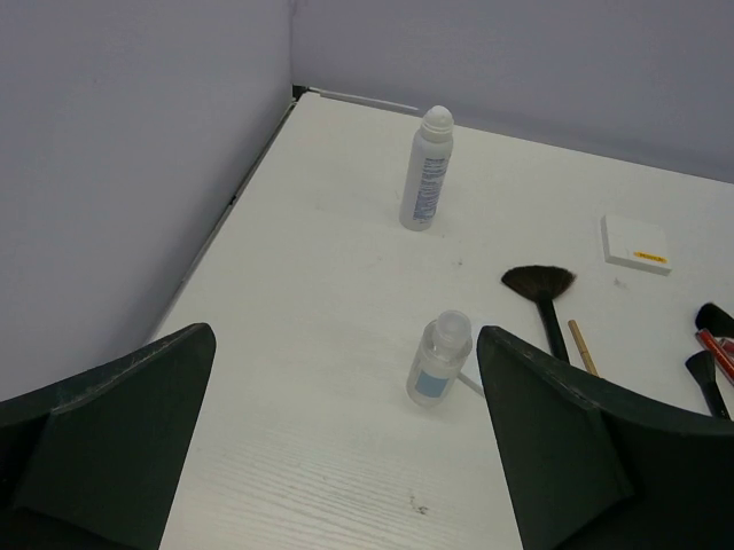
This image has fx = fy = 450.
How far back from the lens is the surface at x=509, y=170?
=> 25.3 inches or so.
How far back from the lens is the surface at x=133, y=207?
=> 16.4 inches or so.
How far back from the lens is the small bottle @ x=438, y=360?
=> 14.0 inches or so.
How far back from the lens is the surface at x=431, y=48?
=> 25.9 inches or so.
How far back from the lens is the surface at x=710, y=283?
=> 21.1 inches or so.
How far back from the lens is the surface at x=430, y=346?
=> 14.0 inches or so.
